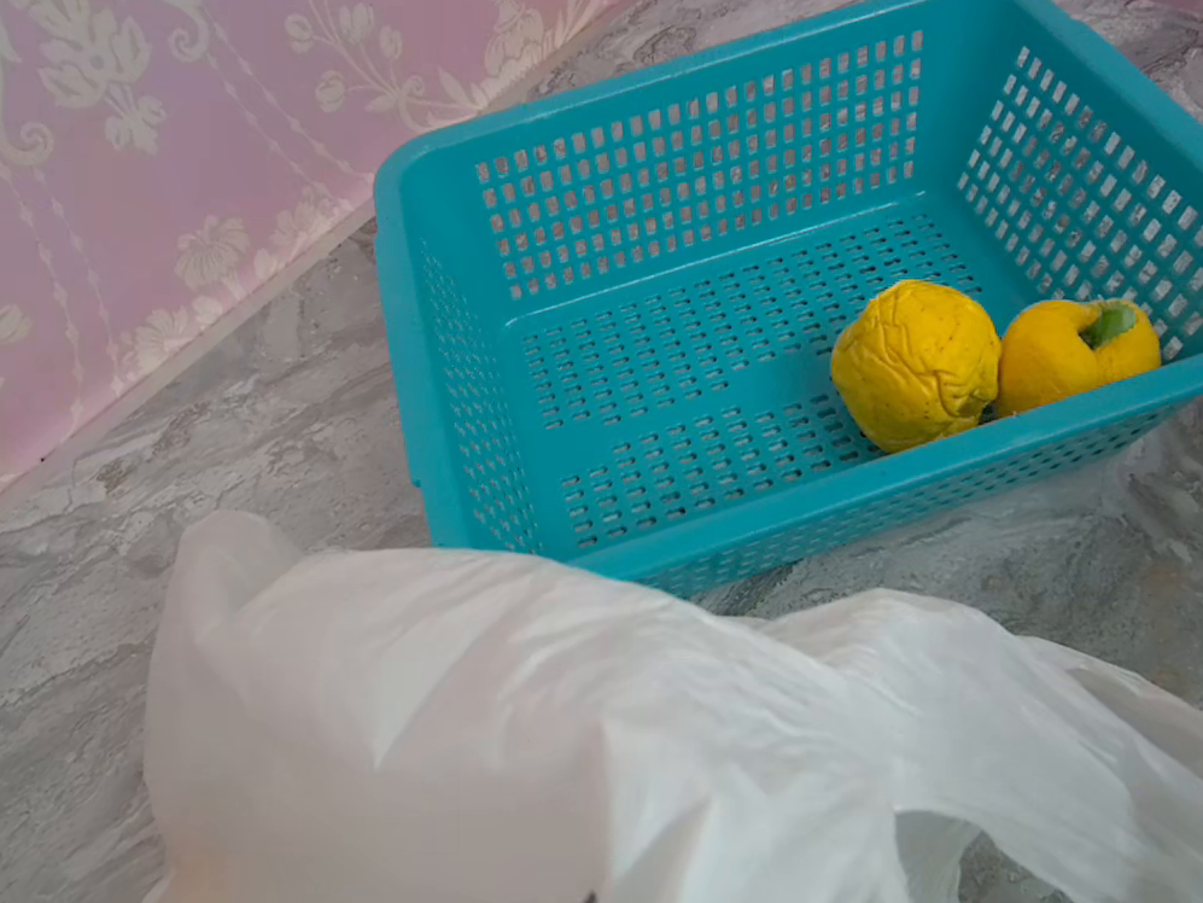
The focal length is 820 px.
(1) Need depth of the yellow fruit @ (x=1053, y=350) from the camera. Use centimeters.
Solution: 35.4
